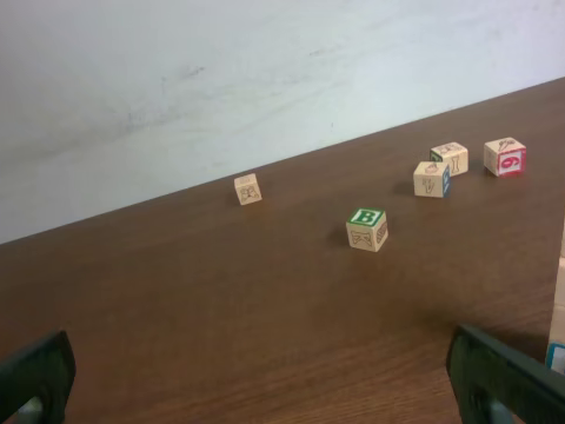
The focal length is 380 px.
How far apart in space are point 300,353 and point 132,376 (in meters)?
0.148

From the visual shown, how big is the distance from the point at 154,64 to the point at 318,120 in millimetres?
258

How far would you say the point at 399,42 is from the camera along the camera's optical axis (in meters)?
0.571

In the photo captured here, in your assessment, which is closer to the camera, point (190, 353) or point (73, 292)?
point (190, 353)

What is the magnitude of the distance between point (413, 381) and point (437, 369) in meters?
0.019

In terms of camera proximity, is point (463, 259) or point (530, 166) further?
point (530, 166)

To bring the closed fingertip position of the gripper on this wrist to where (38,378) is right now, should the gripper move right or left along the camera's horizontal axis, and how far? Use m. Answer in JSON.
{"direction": "left", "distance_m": 0.045}

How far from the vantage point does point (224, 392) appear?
0.942 ft

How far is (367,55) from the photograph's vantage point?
1.881 feet

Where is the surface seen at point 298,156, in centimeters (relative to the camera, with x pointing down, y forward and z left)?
(-9.1, 63.0, -2.5)

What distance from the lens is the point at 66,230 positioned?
609 millimetres

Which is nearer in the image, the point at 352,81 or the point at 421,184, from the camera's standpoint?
the point at 421,184

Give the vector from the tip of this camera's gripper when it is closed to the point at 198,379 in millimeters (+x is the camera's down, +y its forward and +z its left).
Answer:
(101, 208, 62)

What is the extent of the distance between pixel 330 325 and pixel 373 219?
11.7cm

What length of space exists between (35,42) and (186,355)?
465 mm

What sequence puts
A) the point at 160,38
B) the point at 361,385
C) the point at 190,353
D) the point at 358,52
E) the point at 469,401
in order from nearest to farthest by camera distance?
the point at 469,401 → the point at 361,385 → the point at 190,353 → the point at 160,38 → the point at 358,52

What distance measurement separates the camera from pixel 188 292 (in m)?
0.399

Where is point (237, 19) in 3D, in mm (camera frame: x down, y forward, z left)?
(-265, 522, 63)

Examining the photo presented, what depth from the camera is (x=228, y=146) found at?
1.995 feet

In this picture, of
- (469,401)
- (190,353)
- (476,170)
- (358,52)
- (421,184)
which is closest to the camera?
(469,401)

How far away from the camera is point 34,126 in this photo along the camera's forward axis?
547 millimetres

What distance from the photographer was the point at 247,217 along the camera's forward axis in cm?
50.3

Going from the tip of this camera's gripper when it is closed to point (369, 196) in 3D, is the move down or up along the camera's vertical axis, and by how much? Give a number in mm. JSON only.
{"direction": "up", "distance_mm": 53}

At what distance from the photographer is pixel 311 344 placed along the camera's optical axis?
307 mm

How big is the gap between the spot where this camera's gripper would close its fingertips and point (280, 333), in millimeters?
239

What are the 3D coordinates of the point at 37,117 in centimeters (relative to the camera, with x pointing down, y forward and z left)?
(-14.0, 54.1, 36.1)

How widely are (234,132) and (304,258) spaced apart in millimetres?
280
